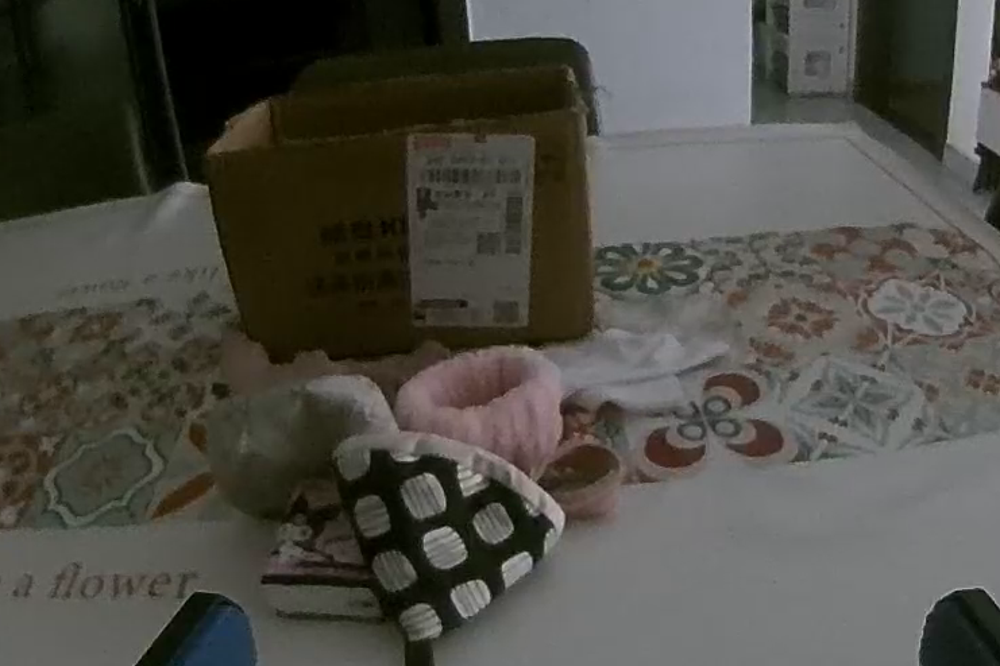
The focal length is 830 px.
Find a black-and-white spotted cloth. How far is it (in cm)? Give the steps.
Location: (450, 526)
Endpoints: (370, 572), (558, 504)
Span in pixels = √((558 − 370)² + (572 − 504)²) = 200 px
Actual span ≈ 8.7 cm
Distance = focal length × actual span ÷ span in pixels = 830 × 8.7 ÷ 200 = 36.1 cm
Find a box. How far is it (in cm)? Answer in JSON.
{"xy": [382, 216], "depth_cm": 48.5}
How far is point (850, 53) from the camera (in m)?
3.663
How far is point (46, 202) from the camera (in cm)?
89.7
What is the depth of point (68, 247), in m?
0.774
